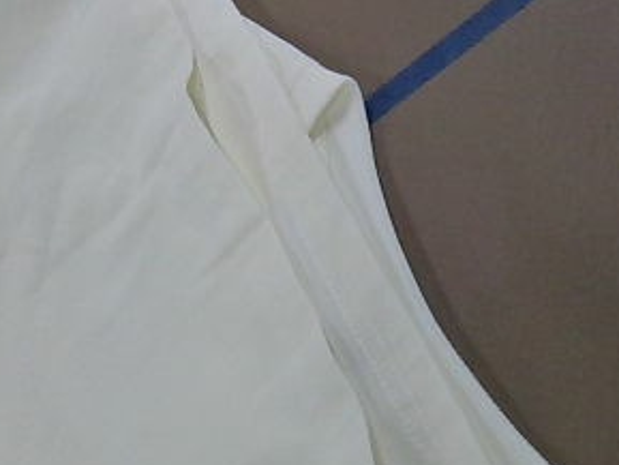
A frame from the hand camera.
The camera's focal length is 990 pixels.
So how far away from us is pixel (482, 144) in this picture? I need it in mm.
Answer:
317
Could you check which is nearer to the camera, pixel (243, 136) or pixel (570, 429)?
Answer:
pixel (570, 429)
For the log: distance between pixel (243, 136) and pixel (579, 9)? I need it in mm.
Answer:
133
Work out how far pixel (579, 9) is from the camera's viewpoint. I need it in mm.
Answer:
308
